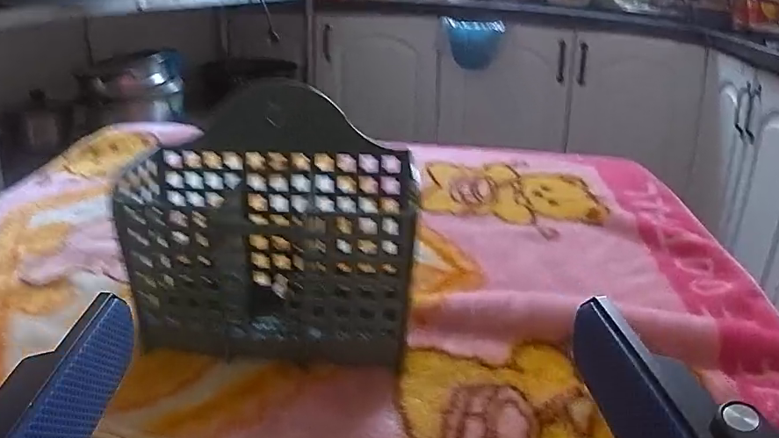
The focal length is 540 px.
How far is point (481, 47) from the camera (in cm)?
148.9
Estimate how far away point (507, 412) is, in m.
0.27
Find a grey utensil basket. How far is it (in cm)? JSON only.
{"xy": [269, 234], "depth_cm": 29.0}
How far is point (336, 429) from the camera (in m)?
0.26
